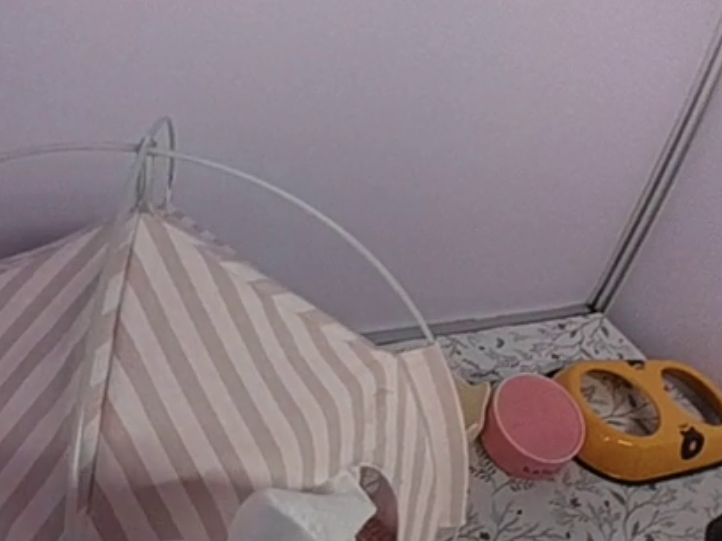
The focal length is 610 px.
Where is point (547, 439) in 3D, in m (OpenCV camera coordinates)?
(0.209, 0.185, 0.635)

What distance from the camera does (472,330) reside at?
2.813 feet

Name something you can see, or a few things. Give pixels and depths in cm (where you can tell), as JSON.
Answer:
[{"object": "pink bowl", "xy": [534, 426], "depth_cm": 64.5}, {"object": "yellow feeder", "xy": [644, 417]}]

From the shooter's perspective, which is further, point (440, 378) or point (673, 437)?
point (673, 437)

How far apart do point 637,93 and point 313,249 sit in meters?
0.525

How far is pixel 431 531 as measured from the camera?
1.249 ft

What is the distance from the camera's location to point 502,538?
0.557 m

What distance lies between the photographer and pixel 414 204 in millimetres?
714

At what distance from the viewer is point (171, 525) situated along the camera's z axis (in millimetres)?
184

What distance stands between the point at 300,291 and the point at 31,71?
0.395 metres

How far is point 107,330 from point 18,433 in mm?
50

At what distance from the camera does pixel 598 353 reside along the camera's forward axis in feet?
2.944

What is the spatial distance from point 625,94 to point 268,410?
75.6cm

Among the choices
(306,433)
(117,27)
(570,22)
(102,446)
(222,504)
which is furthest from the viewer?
(570,22)

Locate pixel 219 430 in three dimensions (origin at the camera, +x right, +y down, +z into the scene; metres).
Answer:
(-0.051, 0.058, 0.210)

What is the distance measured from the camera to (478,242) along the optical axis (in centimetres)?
80.9

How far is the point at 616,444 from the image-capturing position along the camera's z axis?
0.668 meters

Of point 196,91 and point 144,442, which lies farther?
point 196,91
